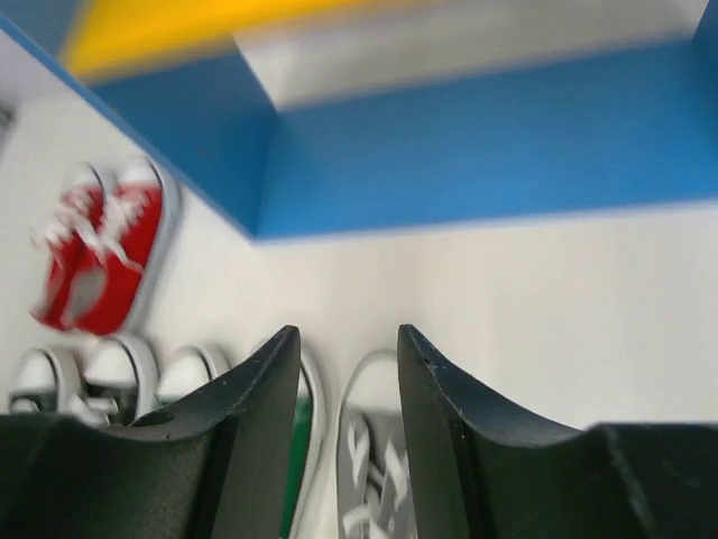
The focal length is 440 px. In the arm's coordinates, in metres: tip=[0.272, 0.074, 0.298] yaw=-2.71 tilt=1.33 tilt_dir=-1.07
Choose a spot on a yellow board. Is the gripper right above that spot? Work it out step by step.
Yellow board: at (118, 34)
Going straight down, the gripper lands at: (443, 426)
Offset right in the picture ≈ -0.154 m
Offset up in the picture ≈ 0.208 m
Picture right, in the arm's axes = (cos(yaw), sin(yaw)) = (cos(-2.71), sin(-2.71)) = (-0.908, -0.418)
Picture up, in the arm's axes = (-sin(yaw), cos(yaw)) = (0.418, -0.908)
Move = offset right × picture right + offset up × picture up = -0.154 × (-0.908, -0.418) + 0.208 × (0.418, -0.908) = (0.227, -0.124) m
New position = tip + move = (0.272, 0.074) + (0.227, -0.124) = (0.499, -0.050) m
Distance to move = √(0.227² + (-0.124)²) = 0.259 m
Lined up (within 0.02 m)? 0.259 ≥ 0.02, so no
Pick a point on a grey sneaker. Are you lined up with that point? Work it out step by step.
Grey sneaker: at (375, 504)
Going straight down, the gripper lands at: (443, 426)
Offset right in the picture ≈ -0.047 m
Offset up in the picture ≈ -0.061 m
Picture right, in the arm's axes = (cos(yaw), sin(yaw)) = (cos(-2.71), sin(-2.71)) = (-0.908, -0.418)
Picture up, in the arm's axes = (-sin(yaw), cos(yaw)) = (0.418, -0.908)
Move = offset right × picture right + offset up × picture up = -0.047 × (-0.908, -0.418) + (-0.061) × (0.418, -0.908) = (0.017, 0.075) m
New position = tip + move = (0.272, 0.074) + (0.017, 0.075) = (0.289, 0.149) m
Distance to move = √(0.017² + 0.075²) = 0.077 m
Lined up (within 0.02 m)? 0.077 ≥ 0.02, so no
